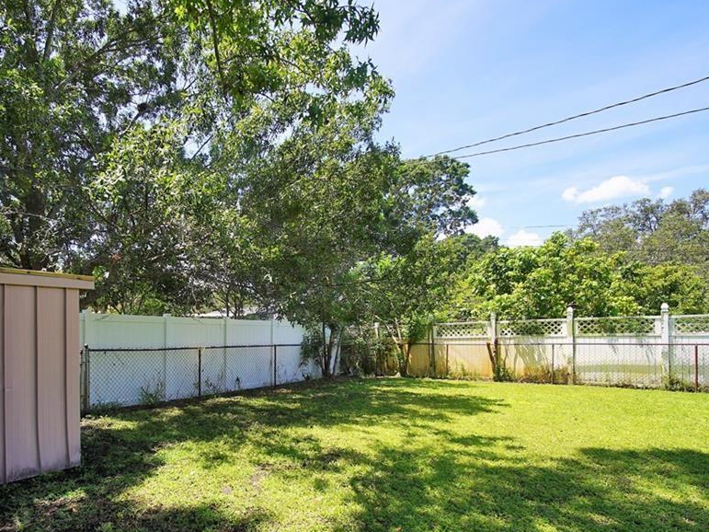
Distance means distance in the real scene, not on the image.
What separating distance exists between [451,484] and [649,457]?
8.21 feet

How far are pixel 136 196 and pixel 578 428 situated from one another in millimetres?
6853

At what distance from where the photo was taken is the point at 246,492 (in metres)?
3.81

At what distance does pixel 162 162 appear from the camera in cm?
649

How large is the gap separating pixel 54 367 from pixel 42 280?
33.6 inches

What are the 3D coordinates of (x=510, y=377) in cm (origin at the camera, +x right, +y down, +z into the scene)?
(366, 300, 1284)

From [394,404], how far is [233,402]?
3023 mm

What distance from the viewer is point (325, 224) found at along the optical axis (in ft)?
28.2

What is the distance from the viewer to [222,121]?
846 centimetres

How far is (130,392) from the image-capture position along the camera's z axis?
24.5 ft

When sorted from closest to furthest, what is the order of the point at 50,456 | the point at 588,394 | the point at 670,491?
the point at 50,456 < the point at 670,491 < the point at 588,394

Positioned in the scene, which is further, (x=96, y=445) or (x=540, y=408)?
(x=540, y=408)

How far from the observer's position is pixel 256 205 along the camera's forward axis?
25.9 ft

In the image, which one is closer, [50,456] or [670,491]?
[50,456]

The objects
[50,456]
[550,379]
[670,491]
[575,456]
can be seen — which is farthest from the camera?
[550,379]

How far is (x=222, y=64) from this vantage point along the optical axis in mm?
5278

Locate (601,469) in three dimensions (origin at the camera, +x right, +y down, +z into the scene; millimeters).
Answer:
(2330, 2095, 5118)

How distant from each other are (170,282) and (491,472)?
6022 millimetres

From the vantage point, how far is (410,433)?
643cm

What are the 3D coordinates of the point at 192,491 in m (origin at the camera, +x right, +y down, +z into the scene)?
(-1.47, 2.02, 3.75)

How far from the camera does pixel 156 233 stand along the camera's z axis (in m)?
6.61

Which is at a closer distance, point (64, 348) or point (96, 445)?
point (64, 348)

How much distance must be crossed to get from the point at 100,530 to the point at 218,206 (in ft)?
16.5
